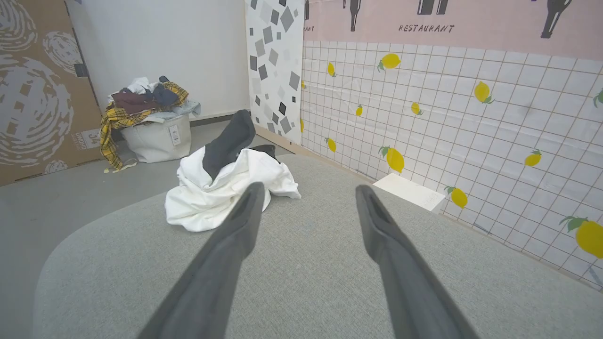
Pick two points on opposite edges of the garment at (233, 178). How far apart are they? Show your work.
True span: about 18.2 cm
Edges: (165, 203), (278, 163)
Apparent span = sqrt((278 - 165)^2 + (203 - 163)^2) = 120 px
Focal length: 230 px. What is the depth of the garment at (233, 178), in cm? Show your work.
Distance from the camera = focal length * true span / apparent span = 230 * 18.2 / 120 = 34.9 cm
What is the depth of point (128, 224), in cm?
35.8
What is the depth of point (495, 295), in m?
0.251
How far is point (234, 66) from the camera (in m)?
1.874
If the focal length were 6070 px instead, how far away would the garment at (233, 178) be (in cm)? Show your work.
Distance from the camera = focal length * true span / apparent span = 6070 * 18.2 / 120 = 920.6 cm
